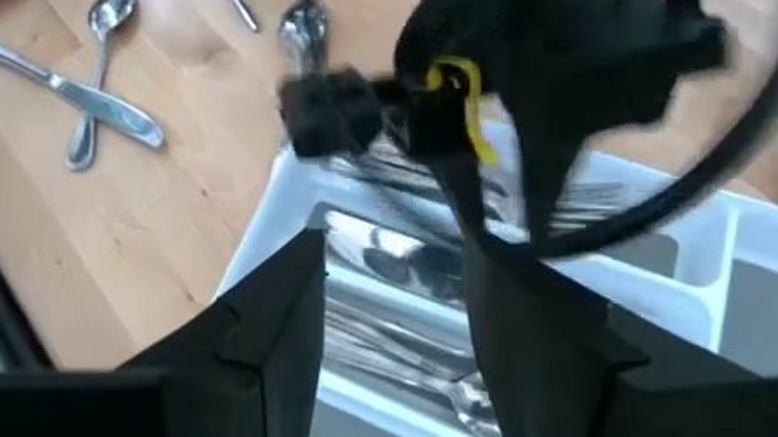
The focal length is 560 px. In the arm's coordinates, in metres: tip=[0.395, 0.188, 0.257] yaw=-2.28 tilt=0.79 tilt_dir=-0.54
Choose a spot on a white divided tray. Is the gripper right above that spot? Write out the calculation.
White divided tray: at (771, 285)
Spot straight below the gripper: (436, 354)
Gap right in the picture ~ 0.205 m
Gap up in the picture ~ 0.040 m
Picture right, in the arm's axes = (cos(yaw), sin(yaw)) = (cos(-2.28), sin(-2.28)) = (-0.651, -0.759)
Picture up, in the arm's axes = (-sin(yaw), cos(yaw)) = (0.759, -0.651)
Move = gap right * picture right + gap up * picture up = 0.205 * (-0.651, -0.759) + 0.040 * (0.759, -0.651) = (-0.103, -0.182) m
Goal = tip + move = (0.395, 0.188) + (-0.103, -0.182) = (0.292, 0.006) m
Distance to move = sqrt((-0.103)**2 + (-0.182)**2) = 0.209 m
Lined up (within 0.02 m)? 0.209 >= 0.02, so no
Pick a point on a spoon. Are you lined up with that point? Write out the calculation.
Spoon: at (305, 25)
Spot straight below the gripper: (436, 354)
Gap right in the picture ~ -0.094 m
Gap up in the picture ~ 0.260 m
Picture right, in the arm's axes = (cos(yaw), sin(yaw)) = (cos(-2.28), sin(-2.28)) = (-0.651, -0.759)
Picture up, in the arm's axes = (-sin(yaw), cos(yaw)) = (0.759, -0.651)
Move = gap right * picture right + gap up * picture up = -0.094 * (-0.651, -0.759) + 0.260 * (0.759, -0.651) = (0.259, -0.098) m
Goal = tip + move = (0.395, 0.188) + (0.259, -0.098) = (0.654, 0.090) m
Distance to move = sqrt(0.259**2 + (-0.098)**2) = 0.277 m
Lined up (within 0.02 m)? 0.277 >= 0.02, so no
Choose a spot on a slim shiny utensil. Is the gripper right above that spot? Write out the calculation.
Slim shiny utensil: at (101, 104)
Spot straight below the gripper: (436, 354)
Gap right in the picture ~ -0.258 m
Gap up in the picture ~ 0.192 m
Picture right, in the arm's axes = (cos(yaw), sin(yaw)) = (cos(-2.28), sin(-2.28)) = (-0.651, -0.759)
Picture up, in the arm's axes = (-sin(yaw), cos(yaw)) = (0.759, -0.651)
Move = gap right * picture right + gap up * picture up = -0.258 * (-0.651, -0.759) + 0.192 * (0.759, -0.651) = (0.314, 0.071) m
Goal = tip + move = (0.395, 0.188) + (0.314, 0.071) = (0.709, 0.259) m
Distance to move = sqrt(0.314**2 + 0.071**2) = 0.322 m
Lined up (within 0.02 m)? 0.322 >= 0.02, so no
